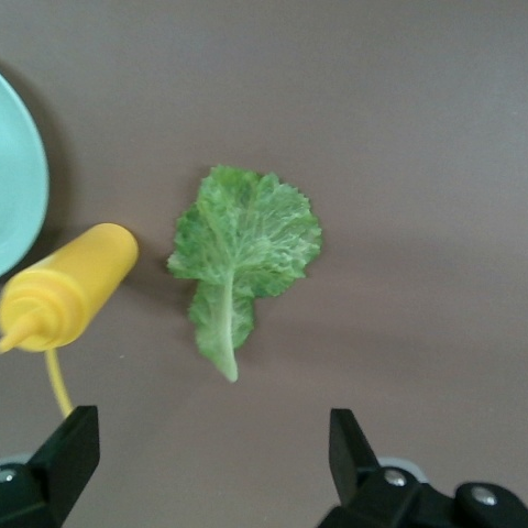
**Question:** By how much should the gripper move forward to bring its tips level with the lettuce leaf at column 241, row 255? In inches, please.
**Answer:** 7.4 inches

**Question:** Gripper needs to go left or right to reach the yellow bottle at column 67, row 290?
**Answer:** Left

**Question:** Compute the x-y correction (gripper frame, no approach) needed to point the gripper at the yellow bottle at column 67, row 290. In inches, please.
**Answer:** 3.3 inches left, 1.5 inches up

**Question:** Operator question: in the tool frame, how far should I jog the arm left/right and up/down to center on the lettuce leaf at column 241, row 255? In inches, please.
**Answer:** 0.4 inches right, 1.8 inches up

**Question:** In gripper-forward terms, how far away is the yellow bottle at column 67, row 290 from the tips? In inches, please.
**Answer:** 2.7 inches

